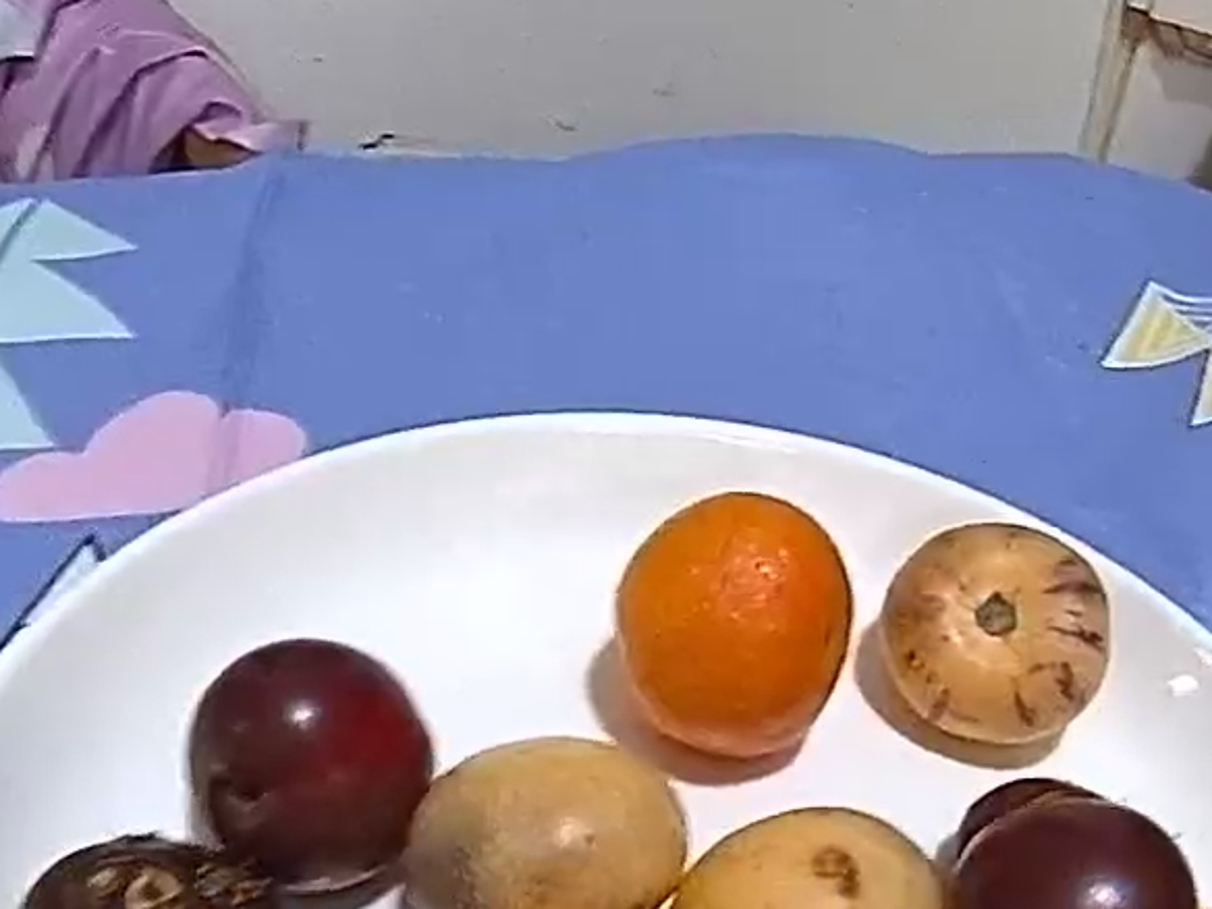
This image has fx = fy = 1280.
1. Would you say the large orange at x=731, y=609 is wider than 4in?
No
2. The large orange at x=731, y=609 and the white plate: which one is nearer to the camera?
large orange
